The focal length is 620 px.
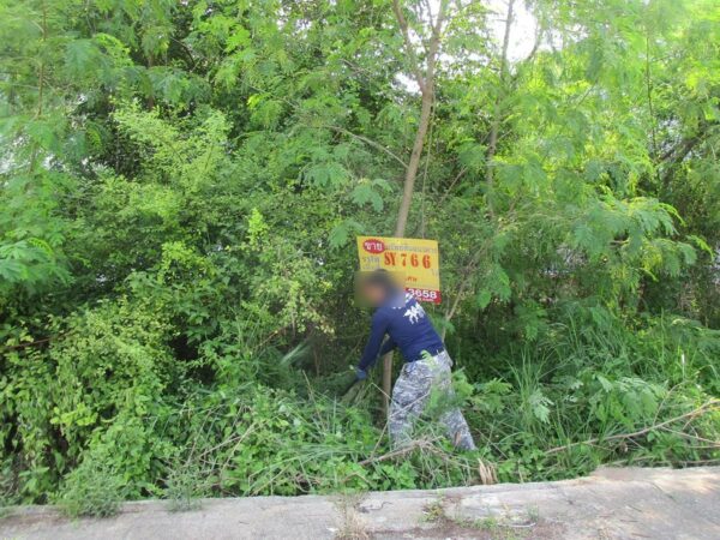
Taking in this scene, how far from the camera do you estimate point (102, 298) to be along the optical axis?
5.04m

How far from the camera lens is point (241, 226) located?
5.19 m

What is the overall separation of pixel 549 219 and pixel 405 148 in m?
1.48

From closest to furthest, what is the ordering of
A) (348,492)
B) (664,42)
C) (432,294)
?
(348,492) → (432,294) → (664,42)

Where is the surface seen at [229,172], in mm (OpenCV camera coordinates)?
(-1132, -851, 5375)

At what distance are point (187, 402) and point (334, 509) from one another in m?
1.41

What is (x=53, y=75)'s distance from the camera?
5.05 metres

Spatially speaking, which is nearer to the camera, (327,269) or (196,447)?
(196,447)

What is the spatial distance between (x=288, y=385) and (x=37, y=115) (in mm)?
2845

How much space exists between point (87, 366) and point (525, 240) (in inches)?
144

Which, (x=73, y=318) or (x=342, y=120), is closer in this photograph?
(x=73, y=318)

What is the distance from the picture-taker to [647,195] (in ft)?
23.8

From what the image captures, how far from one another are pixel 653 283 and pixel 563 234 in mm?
3015

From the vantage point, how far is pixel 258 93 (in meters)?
5.62

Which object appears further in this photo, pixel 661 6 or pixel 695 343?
pixel 695 343

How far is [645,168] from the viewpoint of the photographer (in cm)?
591

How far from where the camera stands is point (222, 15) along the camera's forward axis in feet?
19.0

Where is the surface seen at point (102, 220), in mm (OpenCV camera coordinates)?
(-2154, -417, 5172)

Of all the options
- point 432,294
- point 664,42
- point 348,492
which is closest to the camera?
point 348,492

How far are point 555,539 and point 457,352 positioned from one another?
110 inches

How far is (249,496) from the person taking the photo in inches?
157

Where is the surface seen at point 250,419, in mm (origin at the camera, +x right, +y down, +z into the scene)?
(-775, 1055, 4363)

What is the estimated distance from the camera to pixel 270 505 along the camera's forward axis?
3797 millimetres
